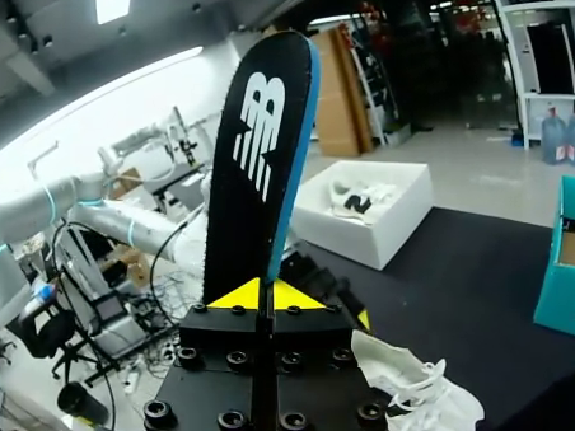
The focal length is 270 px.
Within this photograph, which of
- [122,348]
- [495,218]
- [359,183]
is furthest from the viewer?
[122,348]

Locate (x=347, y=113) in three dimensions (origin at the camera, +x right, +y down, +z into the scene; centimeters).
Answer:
(81.4, -132.1, 331.6)

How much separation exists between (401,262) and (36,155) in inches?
89.71

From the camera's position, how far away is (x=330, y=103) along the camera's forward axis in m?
3.448

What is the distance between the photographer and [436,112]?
12.220 feet

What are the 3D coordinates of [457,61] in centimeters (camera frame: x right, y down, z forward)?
(243.5, -202.7, 275.0)

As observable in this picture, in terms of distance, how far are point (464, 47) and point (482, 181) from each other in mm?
2117

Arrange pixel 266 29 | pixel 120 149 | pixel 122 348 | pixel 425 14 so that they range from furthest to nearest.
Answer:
pixel 266 29, pixel 425 14, pixel 122 348, pixel 120 149

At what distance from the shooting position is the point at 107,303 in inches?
60.99

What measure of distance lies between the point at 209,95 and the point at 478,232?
4831 mm

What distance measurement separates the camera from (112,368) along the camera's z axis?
147.9 centimetres

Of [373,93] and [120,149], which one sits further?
[373,93]

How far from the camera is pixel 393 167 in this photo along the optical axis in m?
0.787

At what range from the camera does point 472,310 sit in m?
0.423

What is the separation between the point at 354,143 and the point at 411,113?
1105 millimetres

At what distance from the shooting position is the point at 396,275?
0.605 m

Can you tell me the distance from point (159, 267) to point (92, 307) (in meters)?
1.293

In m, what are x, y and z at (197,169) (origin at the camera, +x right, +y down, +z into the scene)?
(-0.914, -0.458, 2.616)

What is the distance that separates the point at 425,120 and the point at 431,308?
4.040 meters

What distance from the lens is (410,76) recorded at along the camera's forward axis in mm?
3615

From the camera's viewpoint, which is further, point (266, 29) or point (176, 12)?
point (266, 29)

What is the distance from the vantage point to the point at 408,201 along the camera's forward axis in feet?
2.136

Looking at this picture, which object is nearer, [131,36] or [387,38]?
[387,38]
